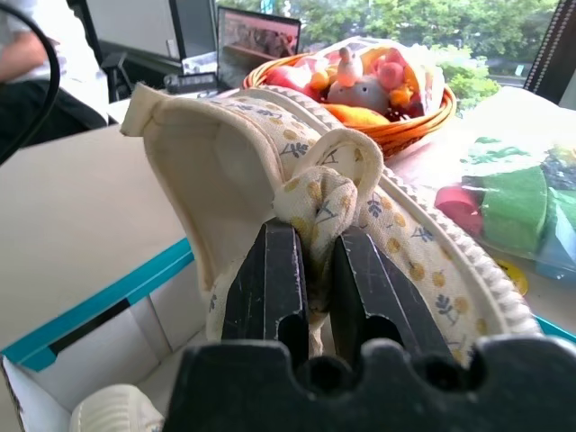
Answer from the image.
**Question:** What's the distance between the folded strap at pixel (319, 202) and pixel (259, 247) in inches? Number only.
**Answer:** 0.8

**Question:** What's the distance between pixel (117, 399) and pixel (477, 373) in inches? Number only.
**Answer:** 7.4

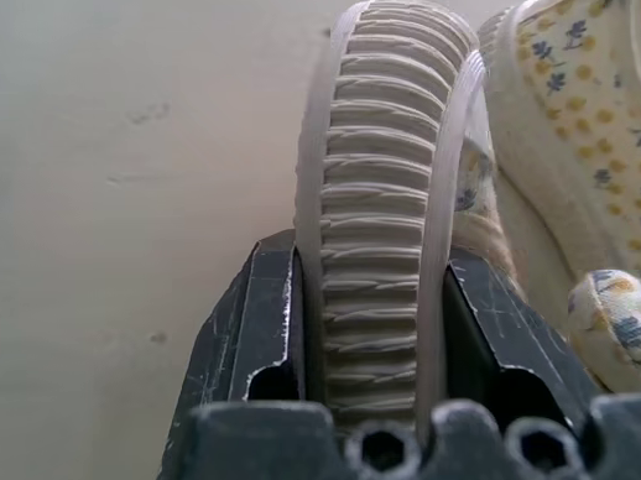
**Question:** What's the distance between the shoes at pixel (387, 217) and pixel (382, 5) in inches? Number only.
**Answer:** 1.6

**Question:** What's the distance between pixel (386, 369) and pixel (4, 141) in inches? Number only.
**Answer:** 3.7

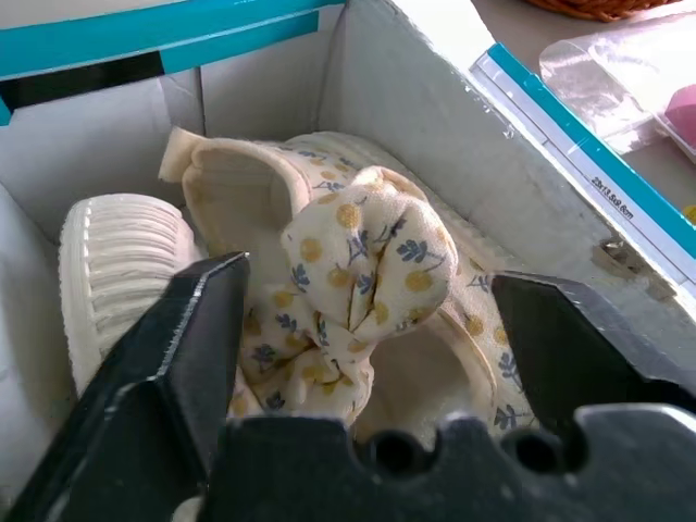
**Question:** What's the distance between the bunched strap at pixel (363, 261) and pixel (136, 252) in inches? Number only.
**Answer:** 2.1

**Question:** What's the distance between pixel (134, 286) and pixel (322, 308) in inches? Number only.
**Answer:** 1.7

